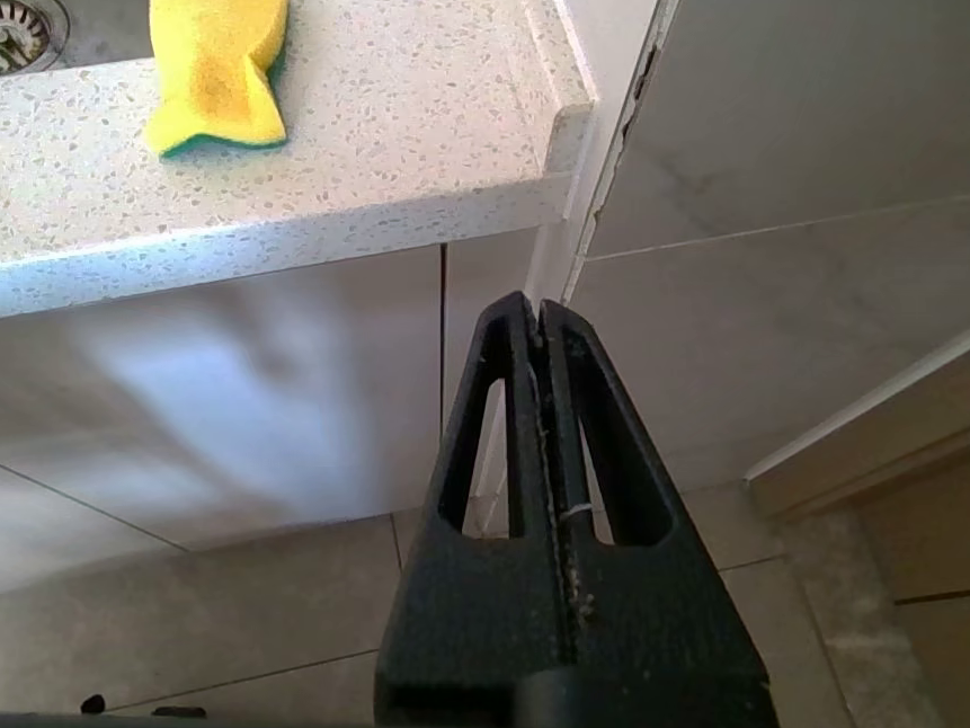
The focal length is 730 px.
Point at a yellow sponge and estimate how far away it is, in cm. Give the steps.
Pixel: (219, 10)
Edge pixels: (155, 60), (272, 61)
Span in pixels = sqrt((272 - 155)^2 + (61 - 60)^2) = 117 px
Real span: about 5.1 cm
Distance from the camera = focal length * real span / span in pixels = 730 * 5.1 / 117 = 31.8 cm
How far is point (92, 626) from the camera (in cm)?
111.5
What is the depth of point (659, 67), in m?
0.245
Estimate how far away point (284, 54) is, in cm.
34.8
